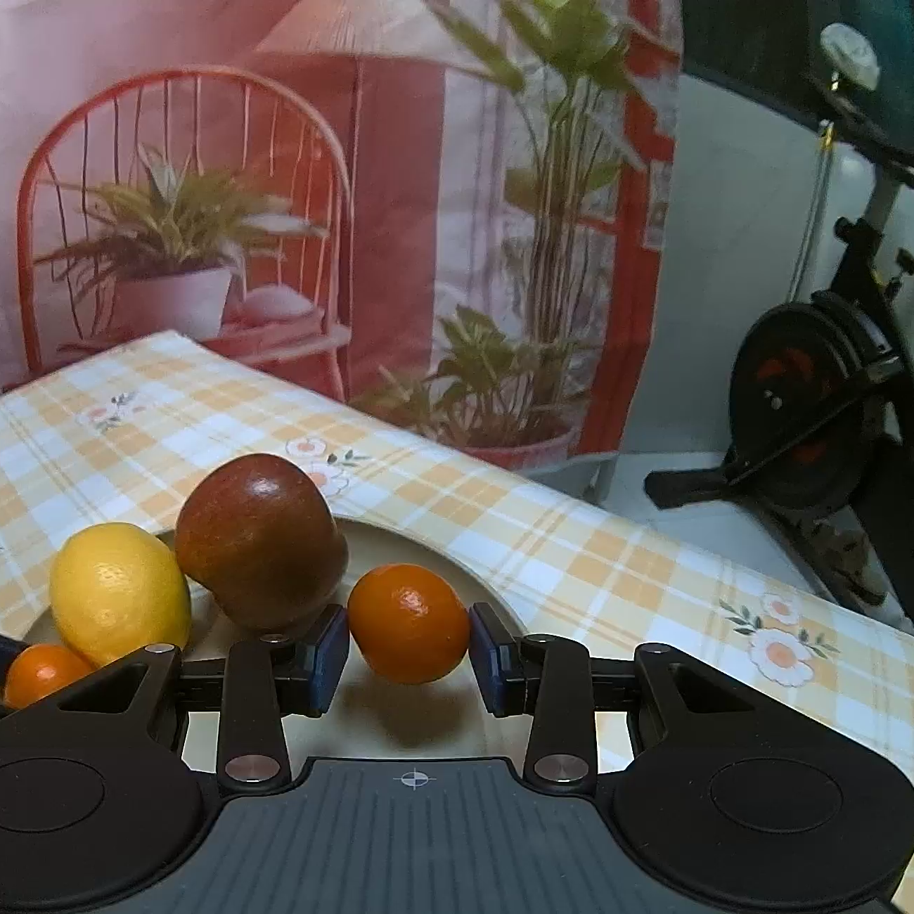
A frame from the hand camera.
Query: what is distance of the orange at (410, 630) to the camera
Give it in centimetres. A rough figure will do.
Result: Approximately 13 cm.
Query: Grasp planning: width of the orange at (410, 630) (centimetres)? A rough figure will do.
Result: Approximately 3 cm.
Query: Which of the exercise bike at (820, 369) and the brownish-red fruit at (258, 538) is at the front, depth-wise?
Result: The brownish-red fruit.
